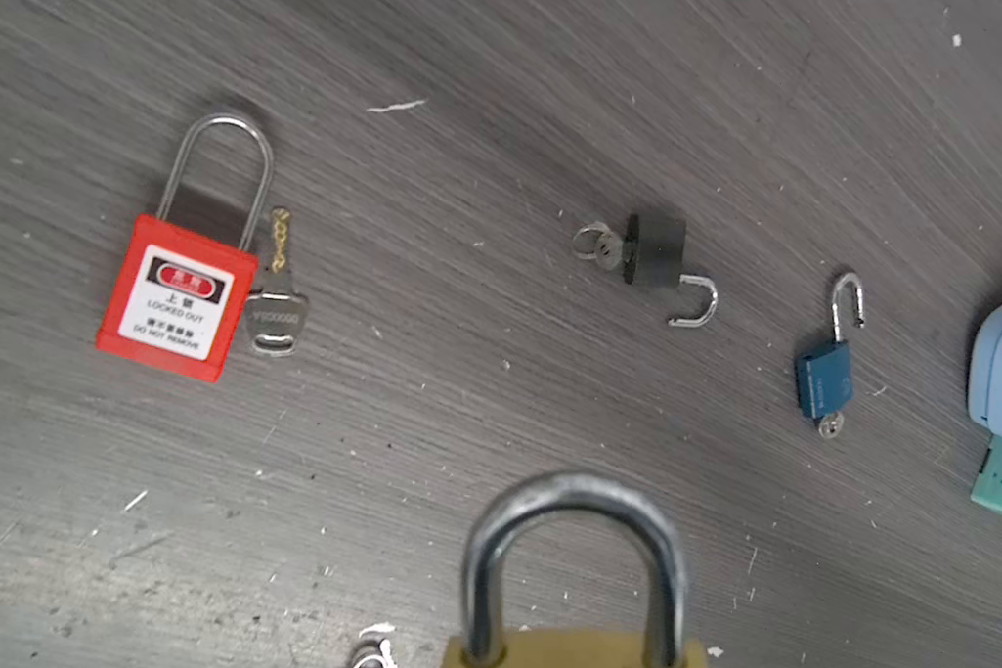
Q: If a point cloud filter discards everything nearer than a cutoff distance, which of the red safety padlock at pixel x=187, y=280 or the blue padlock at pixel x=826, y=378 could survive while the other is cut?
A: The blue padlock.
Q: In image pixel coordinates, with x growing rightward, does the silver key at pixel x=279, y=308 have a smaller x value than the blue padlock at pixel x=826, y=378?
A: Yes.
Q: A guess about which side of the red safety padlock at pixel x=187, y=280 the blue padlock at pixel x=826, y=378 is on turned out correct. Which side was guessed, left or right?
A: Right.
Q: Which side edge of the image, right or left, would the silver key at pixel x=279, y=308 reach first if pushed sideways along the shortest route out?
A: Left.
